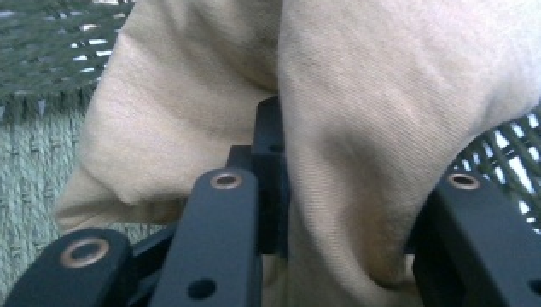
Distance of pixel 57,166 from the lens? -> Around 204 mm.
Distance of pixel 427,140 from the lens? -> Around 65 mm.
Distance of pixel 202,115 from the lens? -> Around 116 mm.
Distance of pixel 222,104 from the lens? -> Around 114 mm.
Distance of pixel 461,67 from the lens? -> Around 65 mm.
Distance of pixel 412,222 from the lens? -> Around 75 mm.
